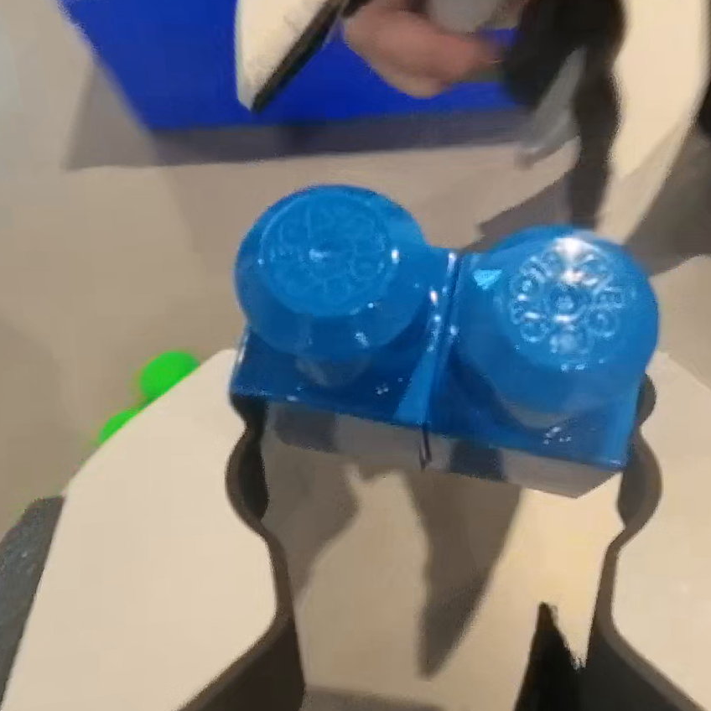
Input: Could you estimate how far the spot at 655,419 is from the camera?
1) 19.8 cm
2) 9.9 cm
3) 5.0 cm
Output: 2) 9.9 cm
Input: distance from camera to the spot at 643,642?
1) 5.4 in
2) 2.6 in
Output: 2) 2.6 in
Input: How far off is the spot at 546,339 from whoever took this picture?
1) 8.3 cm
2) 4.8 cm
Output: 1) 8.3 cm
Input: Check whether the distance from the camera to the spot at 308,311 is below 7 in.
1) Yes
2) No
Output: 1) Yes
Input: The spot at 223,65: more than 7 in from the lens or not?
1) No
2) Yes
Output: 2) Yes
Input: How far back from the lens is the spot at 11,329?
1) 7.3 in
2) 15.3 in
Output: 2) 15.3 in
